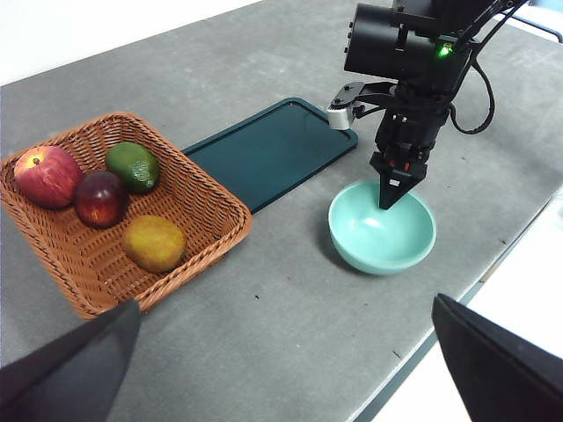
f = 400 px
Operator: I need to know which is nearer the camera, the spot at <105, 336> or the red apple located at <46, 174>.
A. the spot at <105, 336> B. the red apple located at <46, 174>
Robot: A
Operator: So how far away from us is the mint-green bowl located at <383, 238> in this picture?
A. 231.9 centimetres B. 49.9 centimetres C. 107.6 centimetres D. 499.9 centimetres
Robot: B
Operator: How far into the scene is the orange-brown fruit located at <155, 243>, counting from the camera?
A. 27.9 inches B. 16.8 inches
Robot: B
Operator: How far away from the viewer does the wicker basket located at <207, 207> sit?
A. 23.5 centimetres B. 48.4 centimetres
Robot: B
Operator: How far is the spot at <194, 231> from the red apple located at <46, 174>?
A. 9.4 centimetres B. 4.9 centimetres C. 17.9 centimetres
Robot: C
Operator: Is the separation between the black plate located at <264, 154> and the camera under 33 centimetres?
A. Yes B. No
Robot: B
